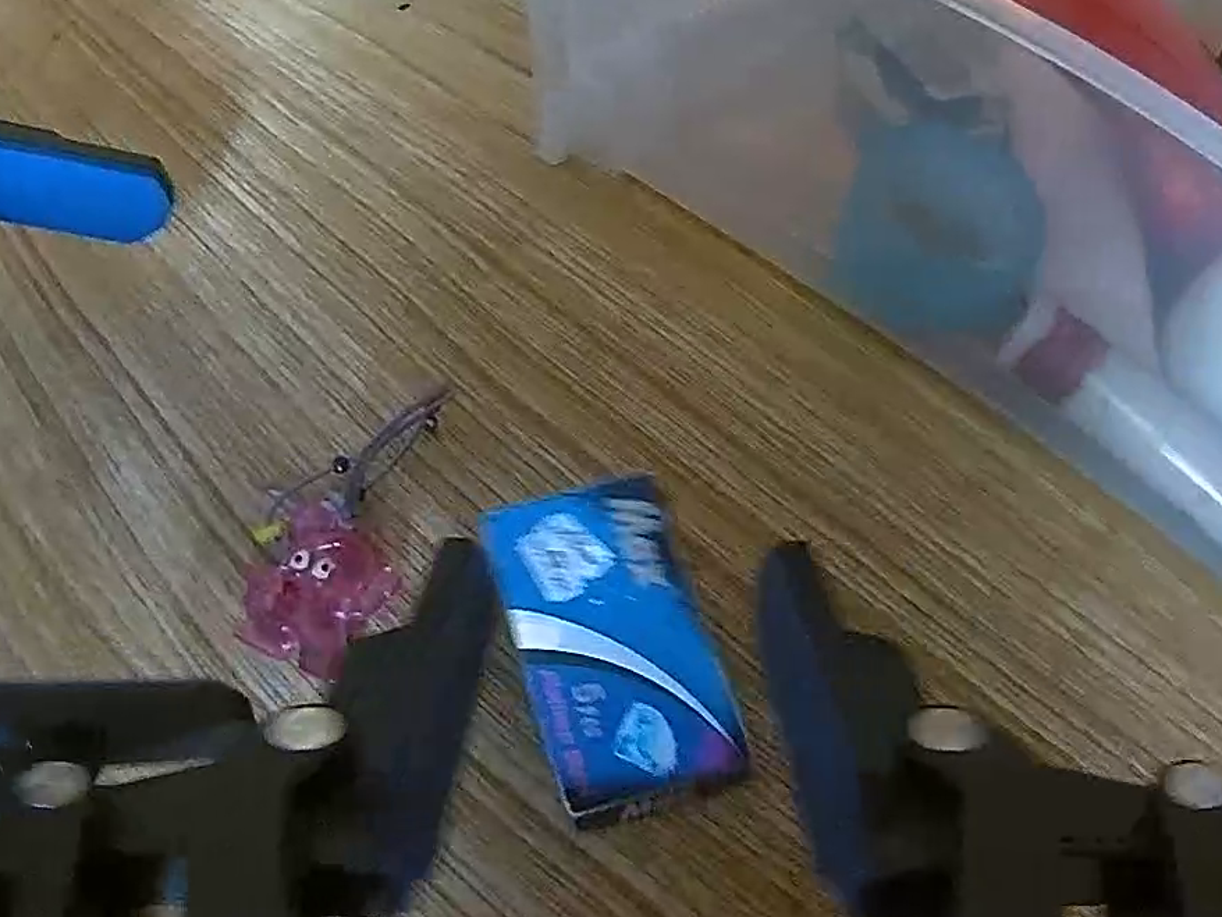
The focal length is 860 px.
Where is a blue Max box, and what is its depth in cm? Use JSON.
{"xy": [636, 717], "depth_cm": 10.8}
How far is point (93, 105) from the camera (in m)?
0.19
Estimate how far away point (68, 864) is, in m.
0.05
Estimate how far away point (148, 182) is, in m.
0.14
